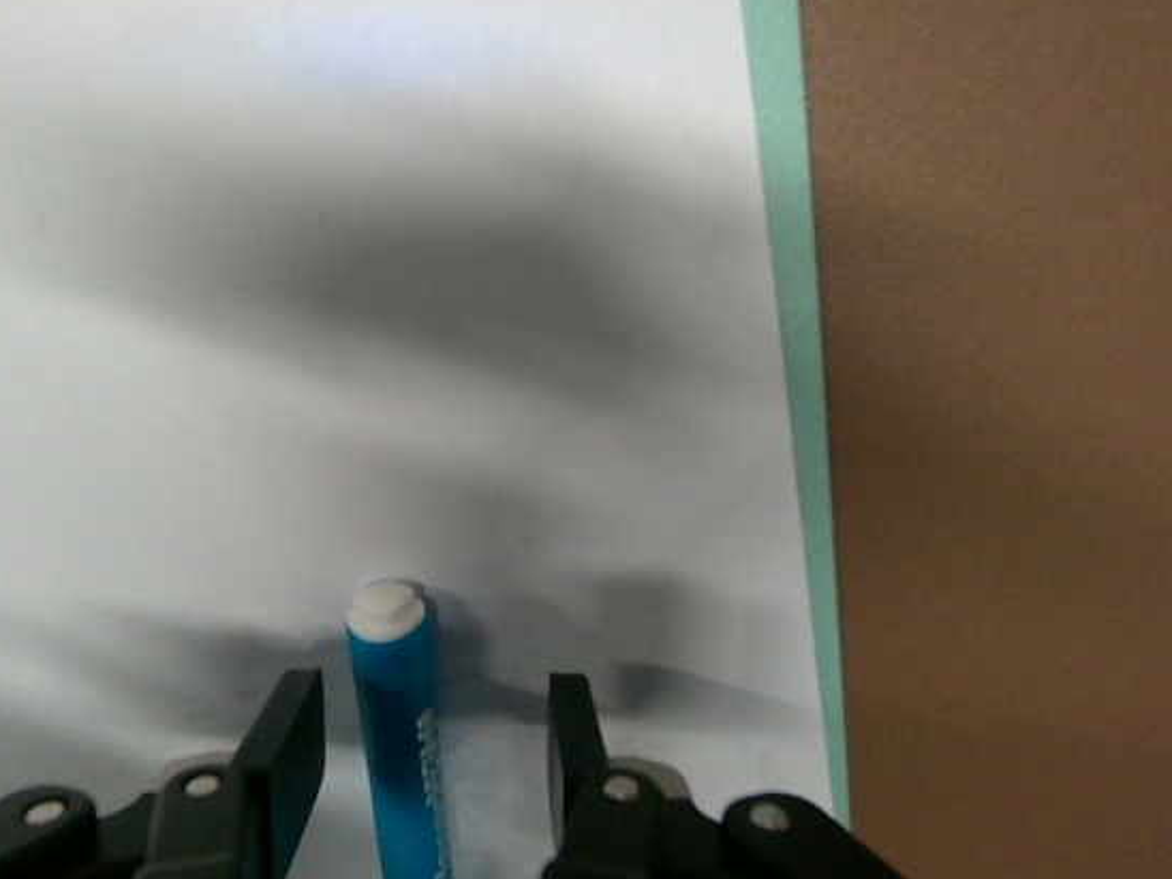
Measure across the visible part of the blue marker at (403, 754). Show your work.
Real size ≈ 1.4 cm
Opposite edges: (366, 757), (438, 752)
Apparent size = √((438 − 366)² + (757 − 752)²) = 72 px
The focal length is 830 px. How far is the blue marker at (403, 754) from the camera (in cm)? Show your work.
Distance from the camera = focal length × real size / apparent size = 830 × 1.4 / 72 = 16.1 cm
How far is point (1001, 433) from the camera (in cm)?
15.4
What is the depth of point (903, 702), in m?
0.173
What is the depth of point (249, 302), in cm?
14.9
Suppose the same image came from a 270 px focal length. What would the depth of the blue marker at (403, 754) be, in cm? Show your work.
Distance from the camera = focal length × real size / apparent size = 270 × 1.4 / 72 = 5.2 cm
